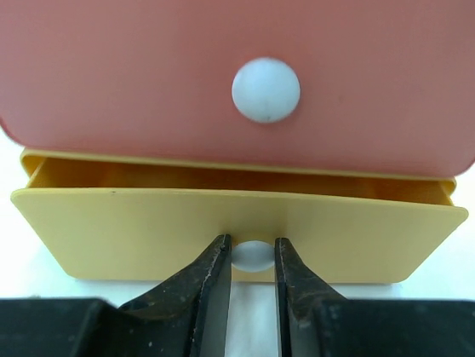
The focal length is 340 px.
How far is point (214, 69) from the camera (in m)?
0.099
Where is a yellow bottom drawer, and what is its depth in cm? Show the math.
Position in the image: (128, 234)
Edges: (20, 212), (443, 240)
Size in pixels = √((443 − 20)² + (240 − 212)²) = 424 px
True size ≈ 18.0 cm
Depth = focal length × true size ÷ size in pixels = 340 × 18.0 ÷ 424 = 14.4 cm
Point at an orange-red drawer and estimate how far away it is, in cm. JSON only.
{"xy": [128, 85], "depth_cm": 10.1}
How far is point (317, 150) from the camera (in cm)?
12.9
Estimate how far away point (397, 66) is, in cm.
10.4
